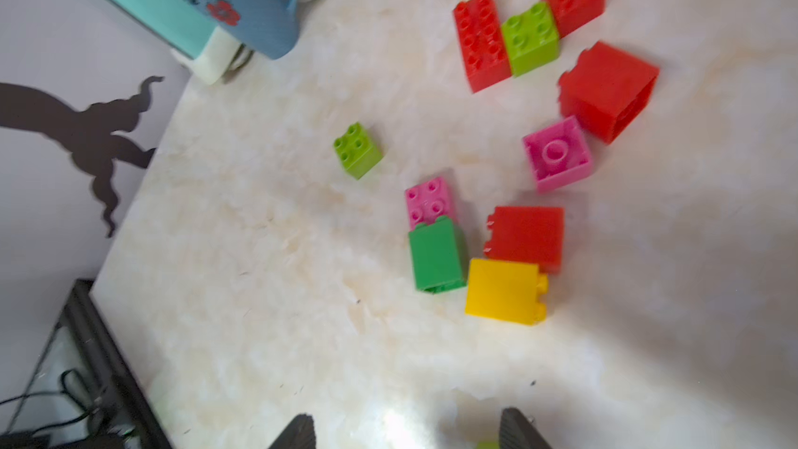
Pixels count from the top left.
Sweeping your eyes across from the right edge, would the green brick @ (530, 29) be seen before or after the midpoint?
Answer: before
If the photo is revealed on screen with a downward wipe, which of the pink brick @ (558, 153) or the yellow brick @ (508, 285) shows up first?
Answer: the pink brick
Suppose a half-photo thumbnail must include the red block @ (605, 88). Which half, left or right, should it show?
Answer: right
